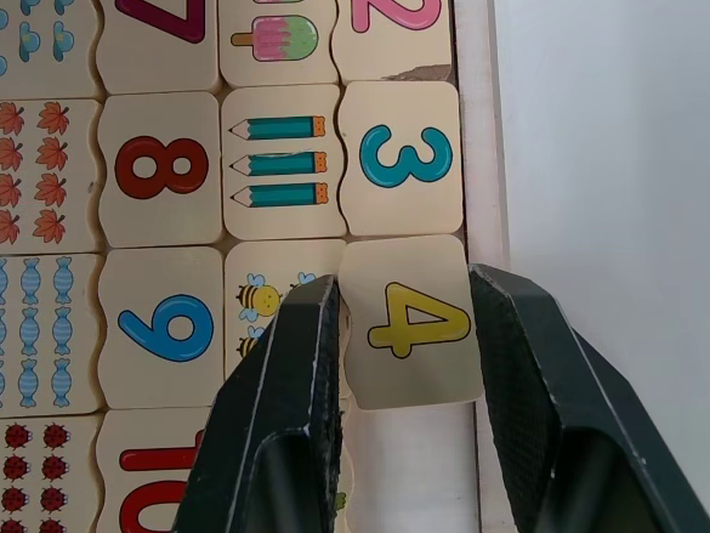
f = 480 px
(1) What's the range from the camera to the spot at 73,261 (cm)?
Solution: Roughly 10.8 cm from the viewpoint.
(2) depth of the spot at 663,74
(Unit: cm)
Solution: I'd say 11.4 cm.
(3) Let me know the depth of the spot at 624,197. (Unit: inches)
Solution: 4.5 in, roughly.
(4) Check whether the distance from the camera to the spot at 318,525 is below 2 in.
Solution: No
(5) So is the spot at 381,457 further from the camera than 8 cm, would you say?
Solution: Yes
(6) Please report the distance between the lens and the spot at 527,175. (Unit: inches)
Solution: 4.4 in or so.
